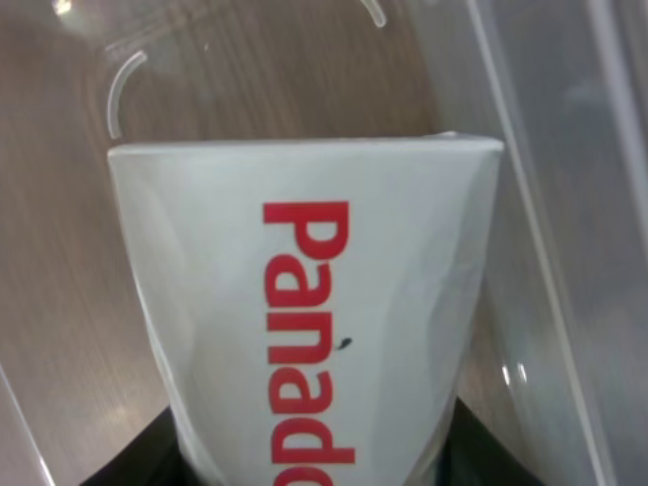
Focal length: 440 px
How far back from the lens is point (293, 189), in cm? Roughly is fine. 6 cm
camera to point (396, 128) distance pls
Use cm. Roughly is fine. 14 cm
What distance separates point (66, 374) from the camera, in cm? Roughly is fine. 18 cm
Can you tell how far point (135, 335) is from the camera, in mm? 174 mm
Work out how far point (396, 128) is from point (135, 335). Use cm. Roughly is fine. 13 cm
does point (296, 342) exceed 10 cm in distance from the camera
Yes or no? no
